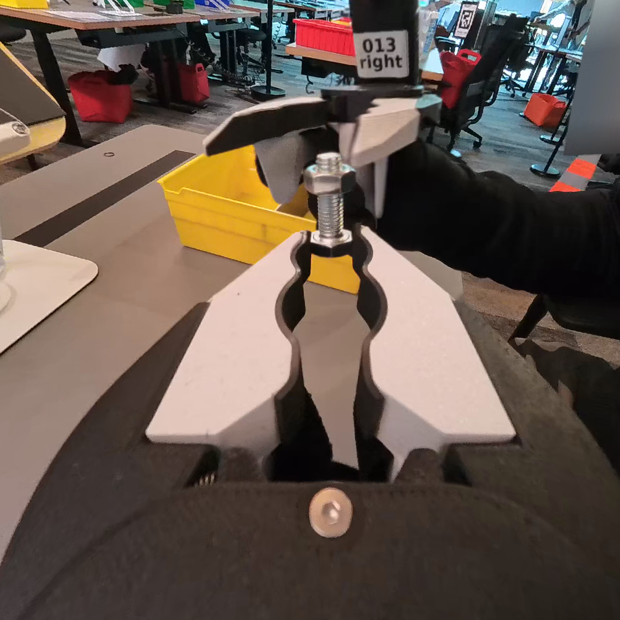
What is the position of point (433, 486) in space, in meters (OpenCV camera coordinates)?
(0.019, 0.026, 0.055)

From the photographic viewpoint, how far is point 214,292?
45.7 centimetres

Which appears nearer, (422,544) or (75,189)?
(422,544)

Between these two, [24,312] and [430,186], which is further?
[24,312]

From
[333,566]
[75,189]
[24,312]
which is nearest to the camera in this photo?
[333,566]

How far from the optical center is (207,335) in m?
0.087

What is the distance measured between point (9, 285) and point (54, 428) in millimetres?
210

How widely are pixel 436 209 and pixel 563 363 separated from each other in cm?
25.5

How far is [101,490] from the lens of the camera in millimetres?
61

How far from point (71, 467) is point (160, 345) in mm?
28

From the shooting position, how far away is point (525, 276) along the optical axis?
35.7 cm

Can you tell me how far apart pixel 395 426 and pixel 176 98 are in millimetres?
3916

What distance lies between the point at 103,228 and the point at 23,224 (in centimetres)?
10.6

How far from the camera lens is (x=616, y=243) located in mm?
322

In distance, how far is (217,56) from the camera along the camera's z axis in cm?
398.8

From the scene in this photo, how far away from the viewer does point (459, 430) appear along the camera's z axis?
0.065 m

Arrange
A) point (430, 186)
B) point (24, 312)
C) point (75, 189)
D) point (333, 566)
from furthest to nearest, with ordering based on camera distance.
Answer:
point (75, 189)
point (24, 312)
point (430, 186)
point (333, 566)

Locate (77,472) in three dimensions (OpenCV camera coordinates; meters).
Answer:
(-0.037, 0.026, 0.064)

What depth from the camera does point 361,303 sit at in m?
0.109

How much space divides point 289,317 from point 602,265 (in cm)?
37.9

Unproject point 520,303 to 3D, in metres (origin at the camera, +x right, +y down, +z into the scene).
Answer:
(0.990, -0.042, 1.587)

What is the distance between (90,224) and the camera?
536 millimetres
